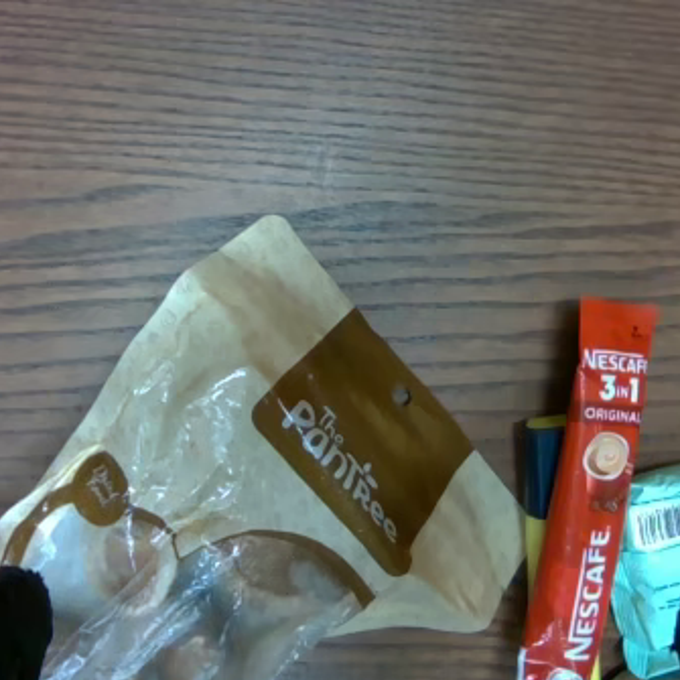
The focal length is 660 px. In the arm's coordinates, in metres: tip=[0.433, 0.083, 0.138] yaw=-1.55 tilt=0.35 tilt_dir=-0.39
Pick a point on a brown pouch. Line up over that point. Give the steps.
Brown pouch: pixel (333, 431)
Spot straight below the gripper: (315, 438)
Offset right in the image: about 0.006 m
Offset up in the image: about 0.001 m
Image right, in the arm's axes = (cos(yaw), sin(yaw)) = (cos(-1.55), sin(-1.55)) = (0.021, -1.000)
Image up, in the arm's axes = (-sin(yaw), cos(yaw)) = (1.000, 0.021)
Move = offset right * image right + offset up * image up = 0.006 * (0.021, -1.000) + 0.001 * (1.000, 0.021) = (0.001, -0.006) m
New position = tip + move = (0.433, 0.083) + (0.001, -0.006) = (0.434, 0.077) m
Distance to move = sqrt(0.001^2 + (-0.006)^2) = 0.006 m
Lined up before moving (within 0.02 m)? 0.006 < 0.02, so yes
